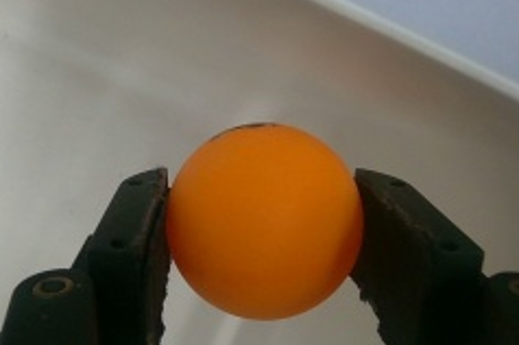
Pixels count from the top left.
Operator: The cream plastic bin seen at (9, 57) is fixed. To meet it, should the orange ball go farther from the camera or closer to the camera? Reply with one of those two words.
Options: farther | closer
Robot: farther
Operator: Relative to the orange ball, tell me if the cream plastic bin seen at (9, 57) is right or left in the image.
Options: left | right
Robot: left
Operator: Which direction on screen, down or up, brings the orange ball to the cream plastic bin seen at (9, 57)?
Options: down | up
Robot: up
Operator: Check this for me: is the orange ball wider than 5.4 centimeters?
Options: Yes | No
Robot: No
